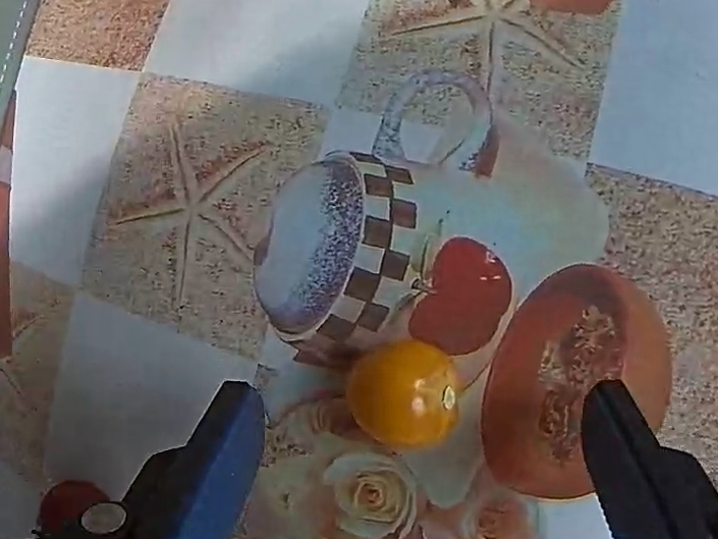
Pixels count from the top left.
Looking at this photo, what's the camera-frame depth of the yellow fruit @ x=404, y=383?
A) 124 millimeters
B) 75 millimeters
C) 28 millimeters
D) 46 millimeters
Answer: A
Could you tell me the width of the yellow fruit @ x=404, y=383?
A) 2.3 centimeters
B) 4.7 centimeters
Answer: A
